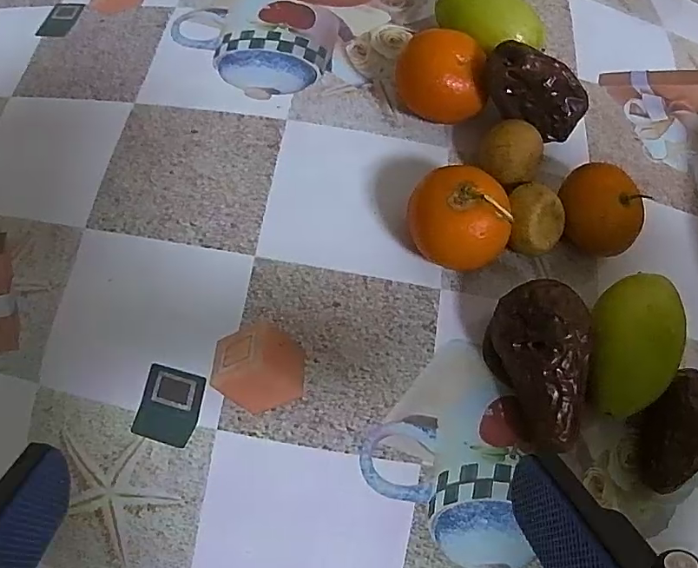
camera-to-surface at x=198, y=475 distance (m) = 0.155
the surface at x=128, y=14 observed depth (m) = 0.219
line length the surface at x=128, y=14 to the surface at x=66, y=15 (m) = 0.036
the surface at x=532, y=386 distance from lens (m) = 0.158
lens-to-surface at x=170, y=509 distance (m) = 0.150
